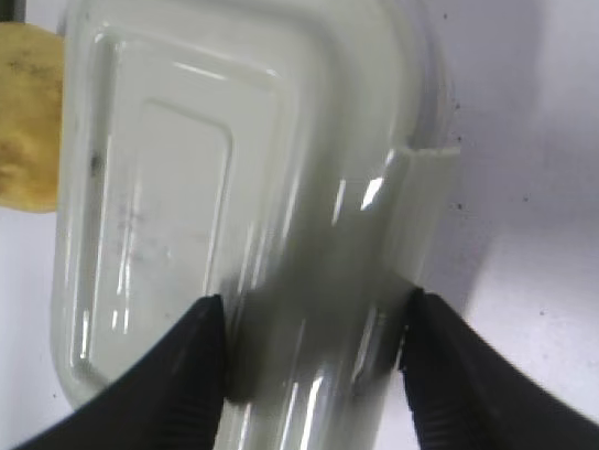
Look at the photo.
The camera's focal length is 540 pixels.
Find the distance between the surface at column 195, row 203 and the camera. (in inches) 4.8 in or so.
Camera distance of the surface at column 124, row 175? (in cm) Depth: 13.6 cm.
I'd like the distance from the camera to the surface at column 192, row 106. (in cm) Around 11.7 cm.
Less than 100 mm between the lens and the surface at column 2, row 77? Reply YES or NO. NO.
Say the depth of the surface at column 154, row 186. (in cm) Roughly 13.0 cm.
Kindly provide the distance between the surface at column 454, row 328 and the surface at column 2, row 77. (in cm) Best guess: 16.7 cm.
